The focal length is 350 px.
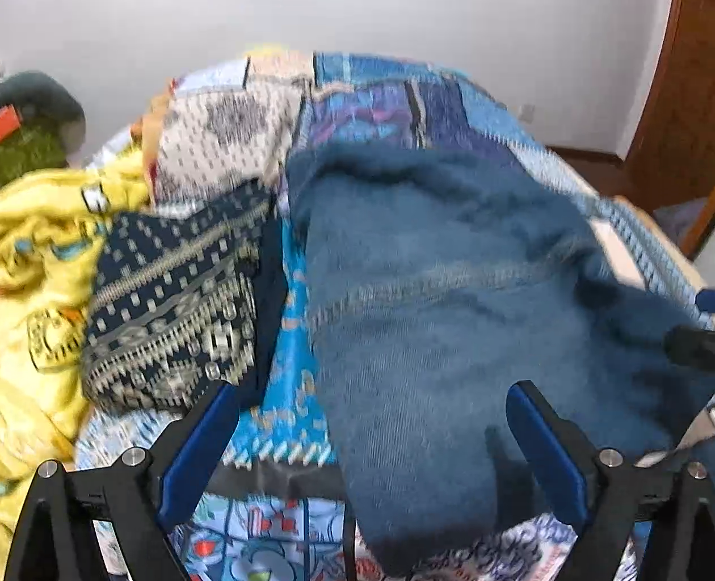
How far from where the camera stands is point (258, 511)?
0.605 feet

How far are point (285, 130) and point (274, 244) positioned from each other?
10.31 inches

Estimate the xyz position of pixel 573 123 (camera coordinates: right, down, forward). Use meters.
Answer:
(1.243, -0.972, 1.568)

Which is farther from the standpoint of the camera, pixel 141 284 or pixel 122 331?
pixel 141 284

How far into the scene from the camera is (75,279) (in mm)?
279

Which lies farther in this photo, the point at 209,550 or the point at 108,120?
the point at 108,120

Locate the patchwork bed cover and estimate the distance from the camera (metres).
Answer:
(280,564), 0.153 metres

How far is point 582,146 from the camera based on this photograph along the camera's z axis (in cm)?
169.7

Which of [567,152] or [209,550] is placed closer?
[209,550]

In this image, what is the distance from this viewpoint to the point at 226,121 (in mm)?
464

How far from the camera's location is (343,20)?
1.064 metres

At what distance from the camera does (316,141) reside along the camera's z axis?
1.636ft

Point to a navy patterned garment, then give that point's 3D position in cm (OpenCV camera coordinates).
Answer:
[172,309], at (-16.8, 1.7, 28.5)

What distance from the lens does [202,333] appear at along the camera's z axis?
0.275 metres

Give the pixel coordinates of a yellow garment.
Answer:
(30, 275)

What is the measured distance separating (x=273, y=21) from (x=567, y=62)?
1424mm

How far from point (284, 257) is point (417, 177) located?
5.85 inches

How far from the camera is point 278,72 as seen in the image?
1.806ft

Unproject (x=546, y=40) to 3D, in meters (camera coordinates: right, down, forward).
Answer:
(0.897, -1.210, 1.168)

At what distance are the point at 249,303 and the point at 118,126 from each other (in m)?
1.481

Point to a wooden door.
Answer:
(713, 65)
